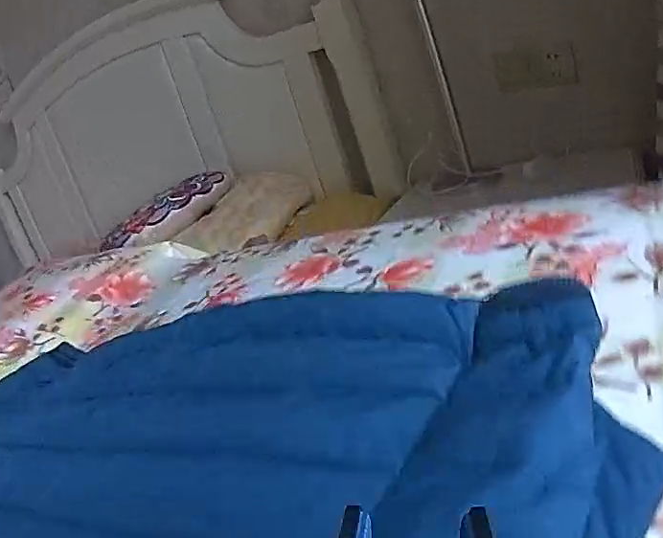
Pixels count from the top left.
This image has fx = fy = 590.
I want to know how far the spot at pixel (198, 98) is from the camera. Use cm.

147.3 cm

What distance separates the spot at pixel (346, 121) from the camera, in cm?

135.4 cm

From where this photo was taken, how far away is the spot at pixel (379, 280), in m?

0.523 m

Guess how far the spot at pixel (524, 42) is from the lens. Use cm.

113.5 cm

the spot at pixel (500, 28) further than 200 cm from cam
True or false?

false

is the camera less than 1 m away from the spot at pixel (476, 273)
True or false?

true

